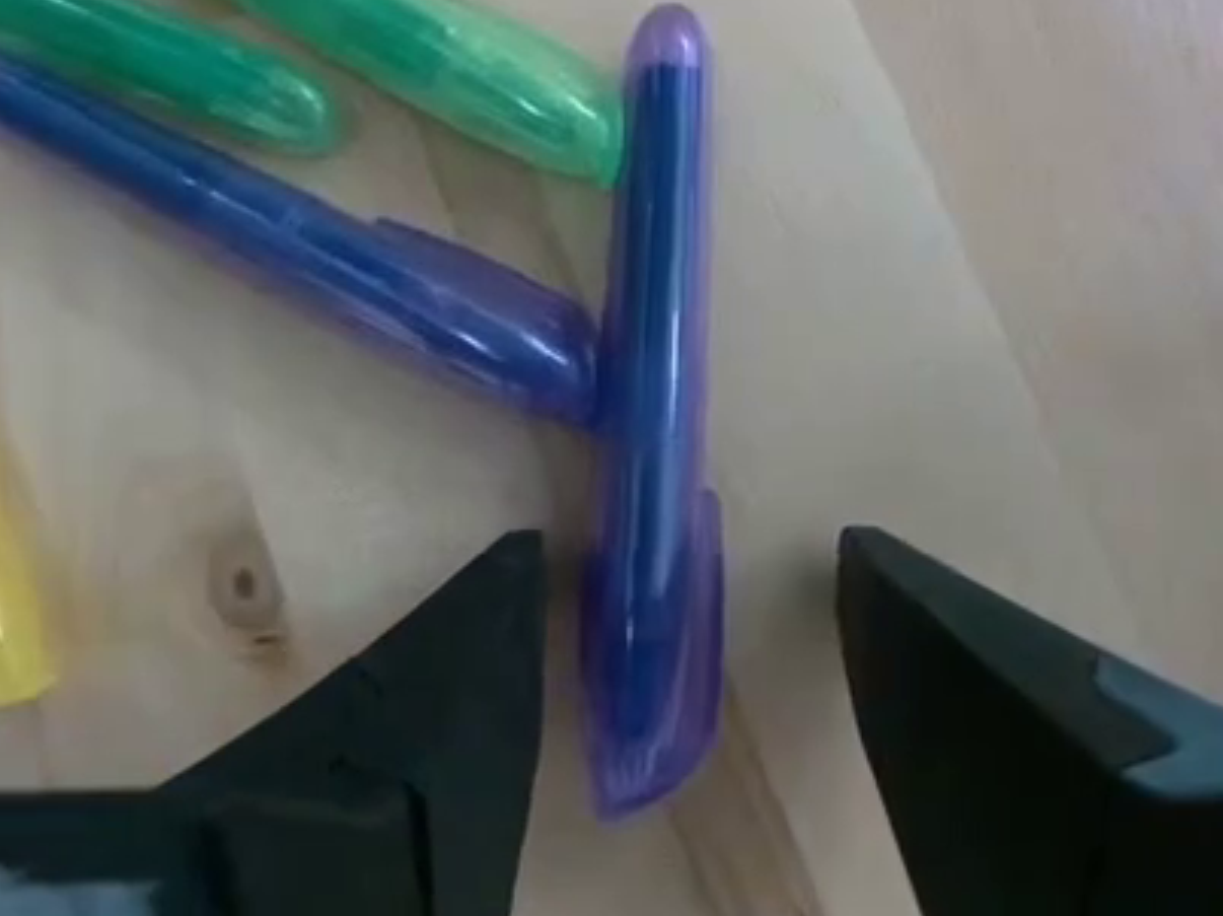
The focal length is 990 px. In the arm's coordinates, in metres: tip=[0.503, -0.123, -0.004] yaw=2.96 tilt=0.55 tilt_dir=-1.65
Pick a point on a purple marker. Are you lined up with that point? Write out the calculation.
Purple marker: at (652, 622)
Where the gripper would land: (709, 579)
Offset right in the image ≈ -0.005 m
Offset up in the image ≈ -0.005 m
Image right, in the arm's axes = (cos(yaw), sin(yaw)) = (cos(2.96), sin(2.96)) = (-0.984, 0.181)
Image up, in the arm's axes = (-sin(yaw), cos(yaw)) = (-0.181, -0.984)
Move = offset right * image right + offset up * image up = -0.005 * (-0.984, 0.181) + (-0.005) * (-0.181, -0.984) = (0.006, 0.004) m
New position = tip + move = (0.503, -0.123) + (0.006, 0.004) = (0.509, -0.119) m
Distance to move = sqrt(0.006^2 + 0.004^2) = 0.007 m
Lined up (within 0.02 m)? 0.007 < 0.02, so yes
